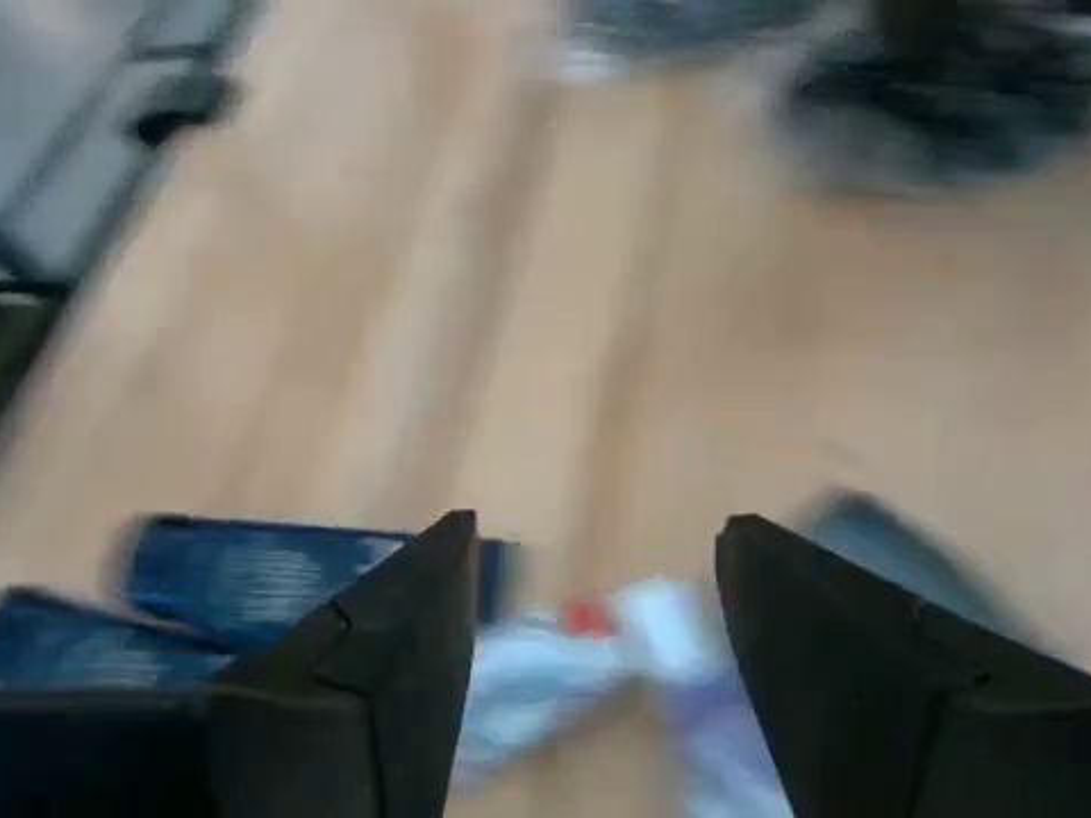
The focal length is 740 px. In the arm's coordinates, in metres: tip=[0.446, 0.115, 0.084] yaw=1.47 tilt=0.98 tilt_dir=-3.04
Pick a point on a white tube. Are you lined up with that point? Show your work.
White tube: pixel (639, 637)
Spot straight below the gripper: (657, 664)
Gap right in the picture ≈ -0.004 m
Gap up in the picture ≈ 0.007 m
Picture right, in the arm's axes = (cos(yaw), sin(yaw)) = (cos(1.47), sin(1.47)) = (0.101, 0.995)
Picture up, in the arm's axes = (-sin(yaw), cos(yaw)) = (-0.995, 0.101)
Move = gap right · picture right + gap up · picture up = -0.004 · (0.101, 0.995) + 0.007 · (-0.995, 0.101) = (-0.007, -0.003) m
New position = tip + move = (0.446, 0.115) + (-0.007, -0.003) = (0.439, 0.112) m
Distance to move = √((-0.007)² + (-0.003)²) = 0.008 m
Lined up (within 0.02 m)? 0.008 < 0.02, so yes
